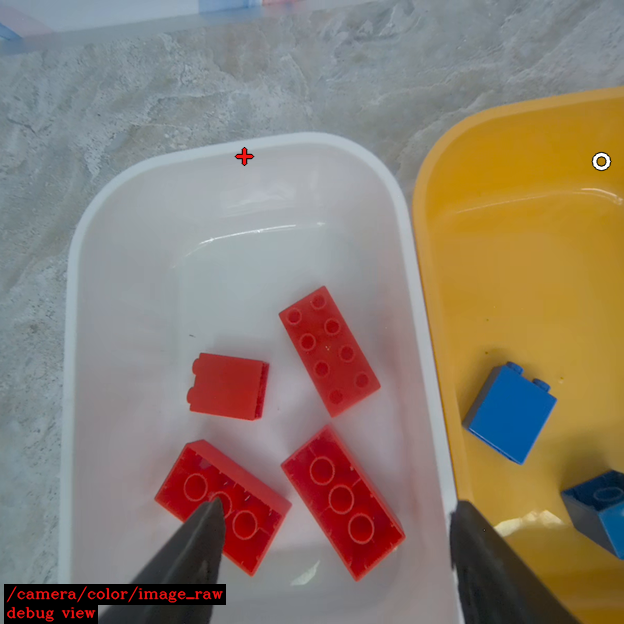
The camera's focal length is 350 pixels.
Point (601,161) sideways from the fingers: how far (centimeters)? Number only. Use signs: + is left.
-15.4

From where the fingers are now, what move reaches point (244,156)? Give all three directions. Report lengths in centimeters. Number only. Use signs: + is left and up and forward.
4.4, 7.8, 13.1

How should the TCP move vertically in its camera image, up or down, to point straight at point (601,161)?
up

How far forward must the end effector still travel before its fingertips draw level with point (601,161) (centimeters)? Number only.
15.2

